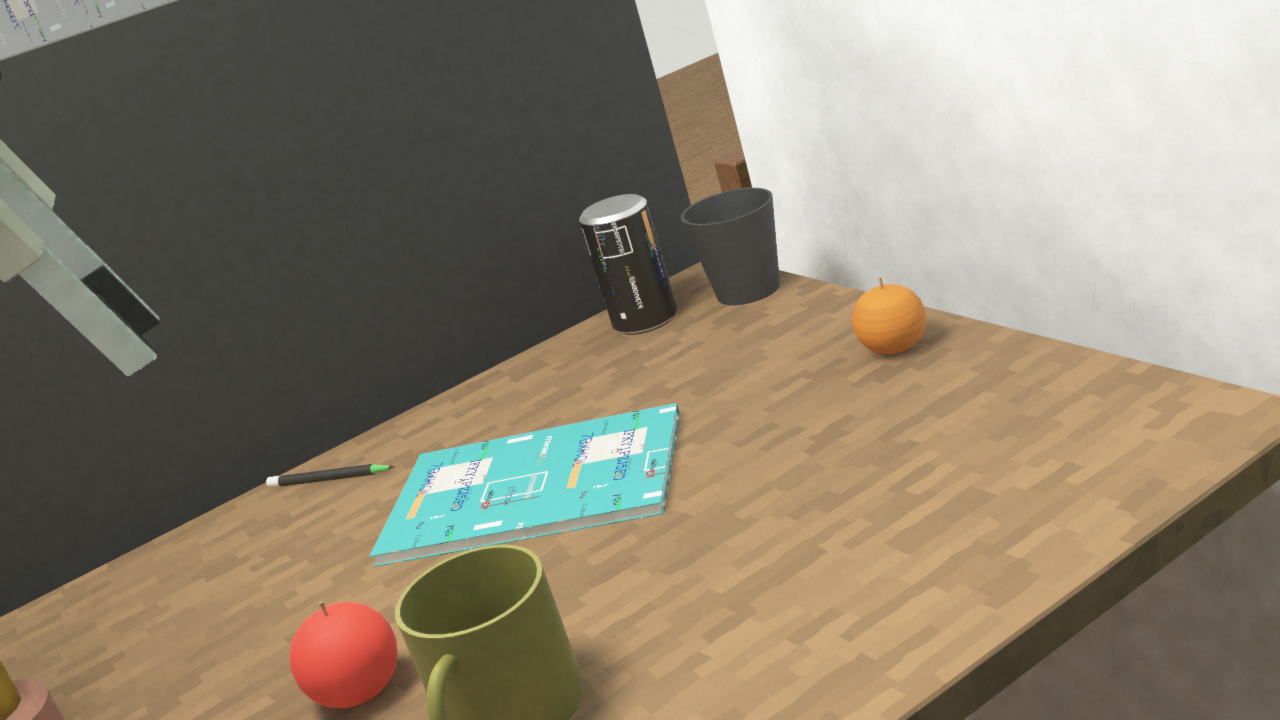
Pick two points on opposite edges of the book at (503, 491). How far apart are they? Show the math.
True size ≈ 23.2 cm
Edge pixels: (390, 514), (672, 458)
Apparent size = √((672 − 390)² + (514 − 458)²) = 288 px
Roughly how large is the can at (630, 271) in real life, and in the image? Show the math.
True size ≈ 13.1 cm
Edge pixels: (609, 198), (647, 331)
Apparent size = √((647 − 609)² + (331 − 198)²) = 138 px
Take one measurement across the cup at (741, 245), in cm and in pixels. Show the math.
True size ≈ 7.7 cm
Edge pixels: (695, 250), (776, 243)
Apparent size = √((776 − 695)² + (250 − 243)²) = 81 px
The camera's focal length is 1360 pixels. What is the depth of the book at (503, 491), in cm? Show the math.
Depth = focal length × true size ÷ apparent size = 1360 × 23.2 ÷ 288 = 109.6 cm
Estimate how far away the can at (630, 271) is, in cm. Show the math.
Depth = focal length × true size ÷ apparent size = 1360 × 13.1 ÷ 138 = 129.1 cm
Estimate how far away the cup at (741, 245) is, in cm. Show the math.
Depth = focal length × true size ÷ apparent size = 1360 × 7.7 ÷ 81 = 129.3 cm
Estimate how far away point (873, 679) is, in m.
0.763
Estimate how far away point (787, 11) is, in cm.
128.5
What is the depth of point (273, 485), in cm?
121.3
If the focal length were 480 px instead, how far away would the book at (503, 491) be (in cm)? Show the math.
Depth = focal length × true size ÷ apparent size = 480 × 23.2 ÷ 288 = 38.7 cm
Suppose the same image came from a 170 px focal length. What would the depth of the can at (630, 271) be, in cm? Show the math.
Depth = focal length × true size ÷ apparent size = 170 × 13.1 ÷ 138 = 16.1 cm
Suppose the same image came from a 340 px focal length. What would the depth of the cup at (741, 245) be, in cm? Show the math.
Depth = focal length × true size ÷ apparent size = 340 × 7.7 ÷ 81 = 32.3 cm
